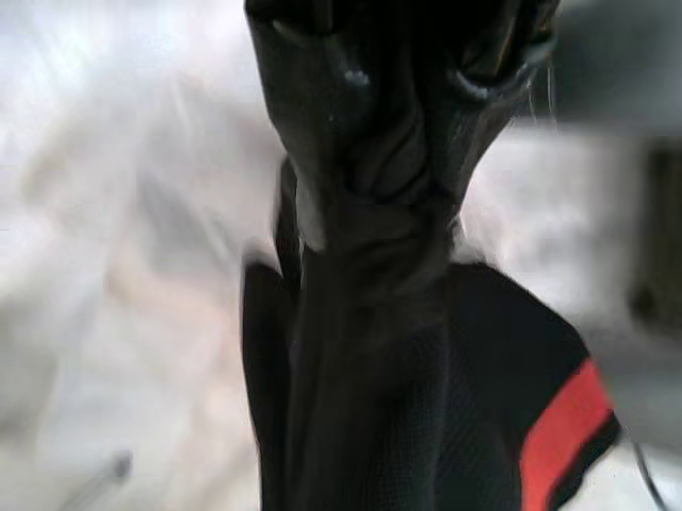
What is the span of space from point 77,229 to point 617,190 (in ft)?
3.480

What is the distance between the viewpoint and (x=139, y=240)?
0.774 m

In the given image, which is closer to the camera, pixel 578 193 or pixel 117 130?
pixel 117 130

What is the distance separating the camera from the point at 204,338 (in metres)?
0.863

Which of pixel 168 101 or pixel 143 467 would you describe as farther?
pixel 143 467

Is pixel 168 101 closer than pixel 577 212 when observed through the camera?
Yes

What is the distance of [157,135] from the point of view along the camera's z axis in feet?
2.377

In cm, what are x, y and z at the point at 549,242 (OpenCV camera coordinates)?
(45.2, -4.3, 92.1)

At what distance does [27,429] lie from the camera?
33.65 inches

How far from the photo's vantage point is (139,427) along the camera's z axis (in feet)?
2.922

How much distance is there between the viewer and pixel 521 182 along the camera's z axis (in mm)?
861

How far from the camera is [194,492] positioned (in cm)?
97.1

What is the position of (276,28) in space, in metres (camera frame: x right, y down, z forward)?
(-0.010, -0.035, 0.063)

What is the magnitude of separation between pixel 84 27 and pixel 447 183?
804 millimetres

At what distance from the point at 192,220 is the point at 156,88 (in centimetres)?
22.9

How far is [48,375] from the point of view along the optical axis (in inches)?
32.92

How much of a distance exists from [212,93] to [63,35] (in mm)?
231

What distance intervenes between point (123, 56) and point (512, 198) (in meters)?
0.753

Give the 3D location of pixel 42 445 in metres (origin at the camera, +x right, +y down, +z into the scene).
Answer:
(-0.614, 0.378, 0.867)

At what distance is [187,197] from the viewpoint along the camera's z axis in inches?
30.15

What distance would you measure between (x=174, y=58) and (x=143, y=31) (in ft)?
0.187
